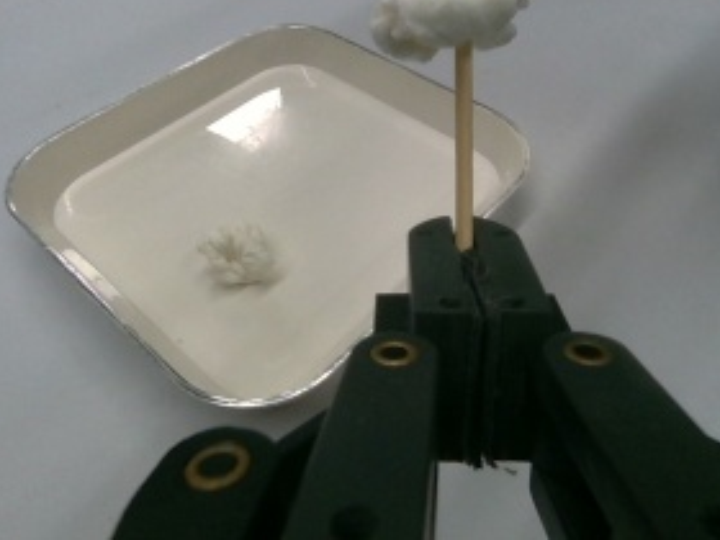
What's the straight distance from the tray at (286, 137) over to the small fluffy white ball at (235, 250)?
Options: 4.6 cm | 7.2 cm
7.2 cm
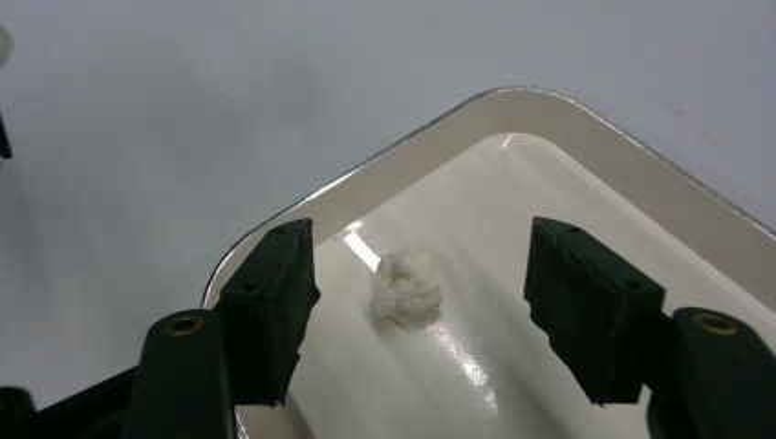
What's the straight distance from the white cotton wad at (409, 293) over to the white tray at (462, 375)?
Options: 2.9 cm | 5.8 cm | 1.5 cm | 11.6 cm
2.9 cm
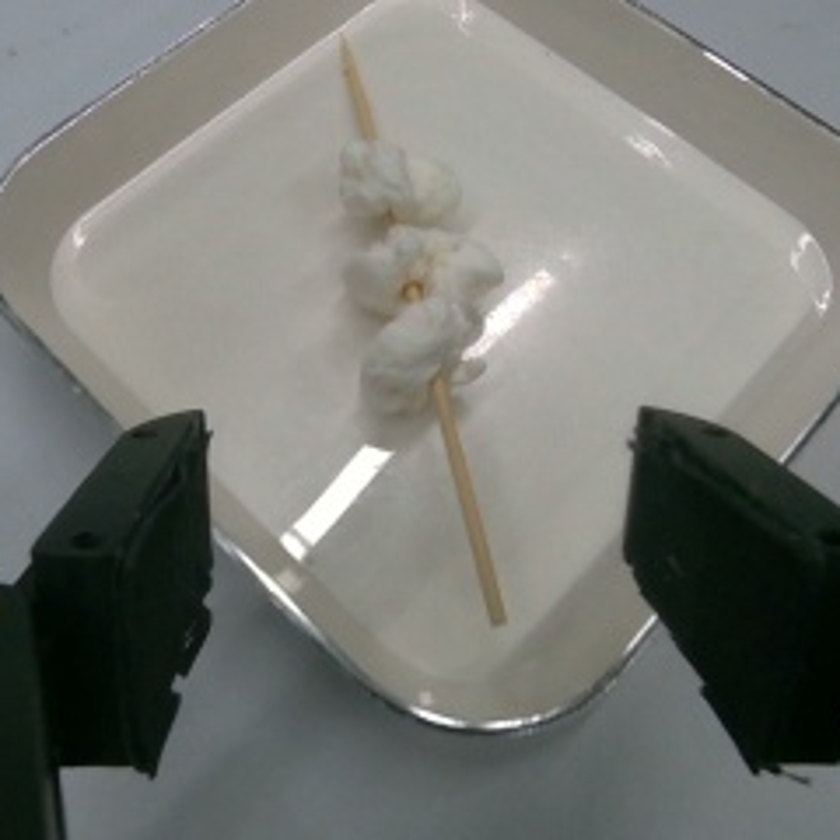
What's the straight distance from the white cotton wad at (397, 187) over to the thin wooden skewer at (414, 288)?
2.7 cm
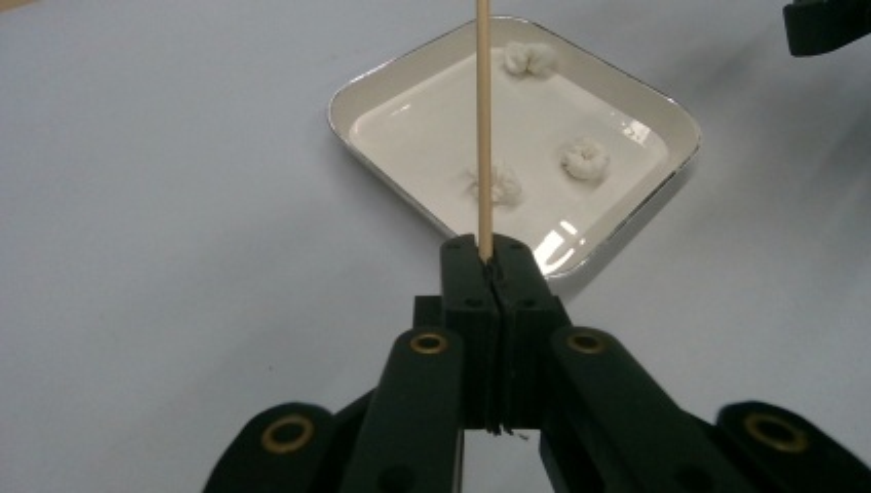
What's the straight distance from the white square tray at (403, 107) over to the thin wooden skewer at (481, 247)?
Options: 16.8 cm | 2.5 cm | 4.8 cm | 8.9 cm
16.8 cm
